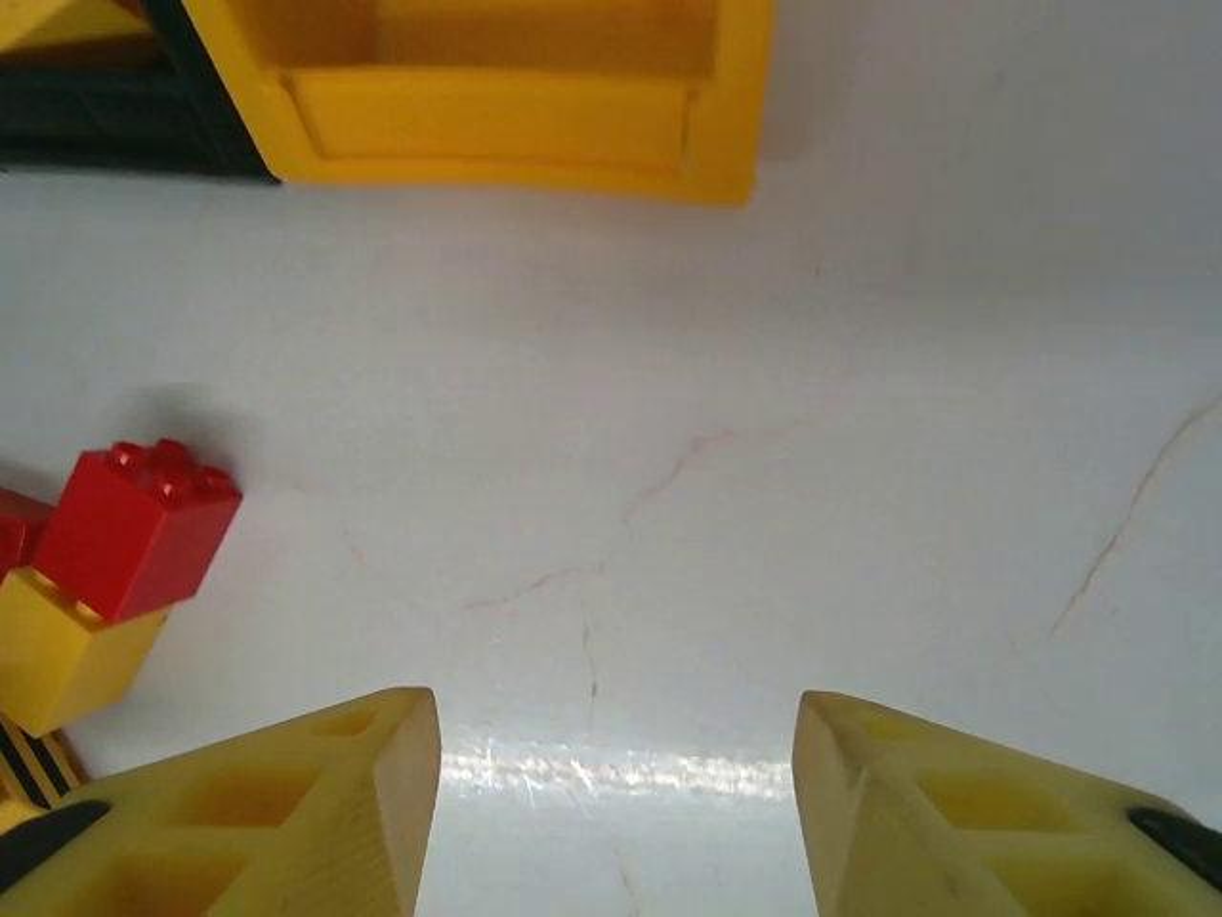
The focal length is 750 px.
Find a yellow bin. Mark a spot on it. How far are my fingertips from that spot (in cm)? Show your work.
Where the fingertips would meet: at (618, 726), depth ≈ 9.4 cm
Yellow bin: at (631, 96), depth ≈ 15.8 cm
Forward = object depth - fingertip depth = 15.8 - 9.4 = 6.4 cm
Right of the fingertips ≈ 0.4 cm
Down from the fingertips ≈ -11.0 cm
Total distance = √(forward² + right² + down²) = √(6.4² + 0.4² + (-11.0)²) = 12.7 cm
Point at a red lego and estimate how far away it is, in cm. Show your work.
Location: (142, 516)
Opposite edges: (94, 612), (178, 444)
Apparent span = √((178 - 94)² + (612 - 444)²) = 188 px
Physical span ≈ 5.2 cm
Distance from the camera = focal length · physical span / apparent span = 750 · 5.2 / 188 = 20.7 cm
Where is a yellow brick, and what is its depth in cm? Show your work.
Location: (69, 663)
Opposite edges: (43, 734), (82, 606)
Apparent span = √((82 - 43)² + (734 - 606)²) = 134 px
Physical span ≈ 3.9 cm
Distance from the camera = focal length · physical span / apparent span = 750 · 3.9 / 134 = 21.8 cm
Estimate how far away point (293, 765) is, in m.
0.07
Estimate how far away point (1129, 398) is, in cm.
18.4
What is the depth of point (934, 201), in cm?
18.9
